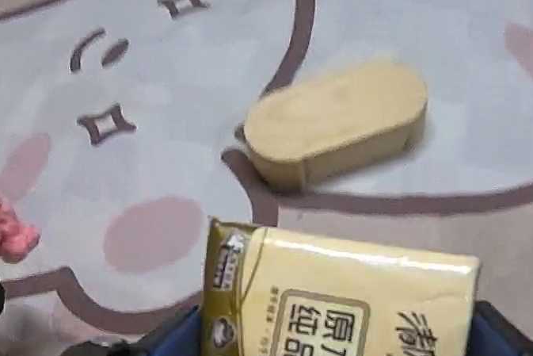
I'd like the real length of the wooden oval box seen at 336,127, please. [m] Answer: 0.093 metres
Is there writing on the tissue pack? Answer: Yes, the pack has printed characters on it.
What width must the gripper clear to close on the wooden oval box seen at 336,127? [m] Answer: 0.052 metres
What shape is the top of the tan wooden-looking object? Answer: An elongated oval with rounded ends
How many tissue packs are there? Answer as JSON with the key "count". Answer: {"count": 1}
